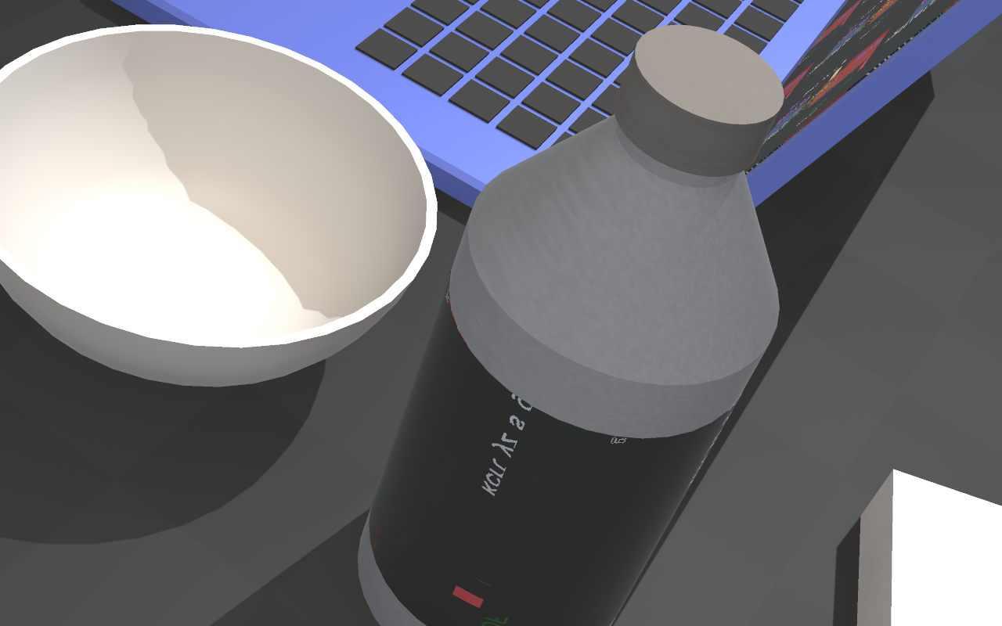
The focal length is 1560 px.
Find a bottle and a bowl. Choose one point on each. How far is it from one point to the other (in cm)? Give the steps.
Bottle: at (582, 354), depth ≈ 30.5 cm
Bowl: at (203, 203), depth ≈ 47.2 cm
Offset in the image plane ≈ 11.4 cm
Depth offset = 47.2 - 30.5 = 16.7 cm
Total distance = √(offset in the image plane² + depth offset²) = √(11.4² + 16.7²) = 20.2 cm
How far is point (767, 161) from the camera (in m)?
0.448
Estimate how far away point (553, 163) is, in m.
0.316
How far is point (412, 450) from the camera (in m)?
0.356
